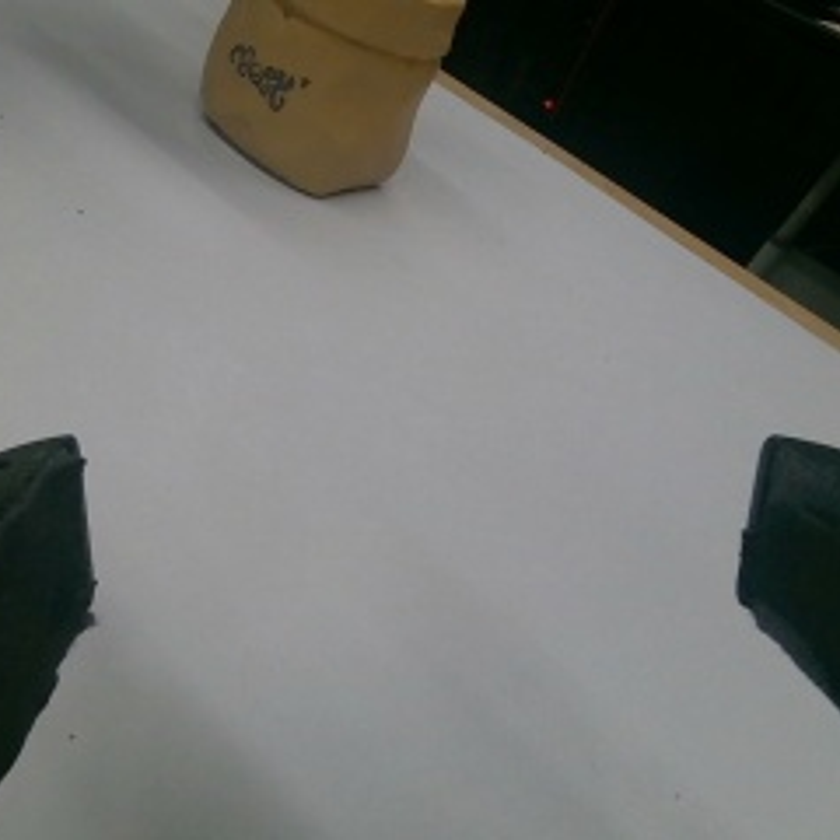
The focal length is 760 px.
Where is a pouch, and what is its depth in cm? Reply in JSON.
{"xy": [320, 89], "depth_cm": 26.4}
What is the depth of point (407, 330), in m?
0.245
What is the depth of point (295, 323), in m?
0.225
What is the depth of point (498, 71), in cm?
177.7
